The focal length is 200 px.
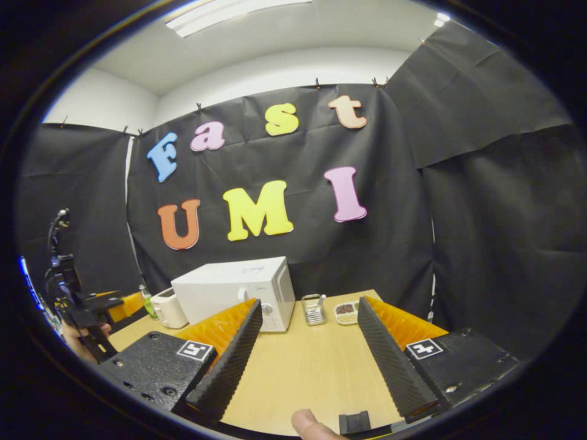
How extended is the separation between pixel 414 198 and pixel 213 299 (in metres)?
1.063

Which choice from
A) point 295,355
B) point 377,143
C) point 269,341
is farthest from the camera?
point 377,143

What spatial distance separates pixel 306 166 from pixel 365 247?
0.572m

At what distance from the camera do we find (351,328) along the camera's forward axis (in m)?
0.552

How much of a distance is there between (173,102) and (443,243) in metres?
2.246

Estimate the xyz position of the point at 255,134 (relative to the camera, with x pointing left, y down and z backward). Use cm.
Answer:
(22.0, -55.9, -101.9)

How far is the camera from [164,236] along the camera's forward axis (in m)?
0.992

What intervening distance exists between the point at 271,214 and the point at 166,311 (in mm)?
736

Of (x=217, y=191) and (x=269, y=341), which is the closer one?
(x=269, y=341)

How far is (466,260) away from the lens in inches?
23.66

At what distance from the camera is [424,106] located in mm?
652

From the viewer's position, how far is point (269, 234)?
1.017 m

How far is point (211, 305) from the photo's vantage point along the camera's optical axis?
606 mm

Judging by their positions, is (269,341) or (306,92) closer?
(269,341)

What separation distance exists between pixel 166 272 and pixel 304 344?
94.6 centimetres

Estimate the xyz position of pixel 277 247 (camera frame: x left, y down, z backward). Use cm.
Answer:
(8.5, 16.0, -101.2)

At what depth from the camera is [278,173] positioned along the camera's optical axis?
102.3 cm

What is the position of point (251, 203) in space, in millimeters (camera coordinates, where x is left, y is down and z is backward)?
(227, -102, -1029)

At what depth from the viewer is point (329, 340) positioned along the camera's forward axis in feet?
1.658

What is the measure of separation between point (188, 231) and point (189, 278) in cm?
44.5

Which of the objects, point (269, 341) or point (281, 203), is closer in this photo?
point (269, 341)

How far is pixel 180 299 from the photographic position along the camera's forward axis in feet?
2.046

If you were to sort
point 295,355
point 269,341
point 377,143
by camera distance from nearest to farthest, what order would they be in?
point 295,355 < point 269,341 < point 377,143
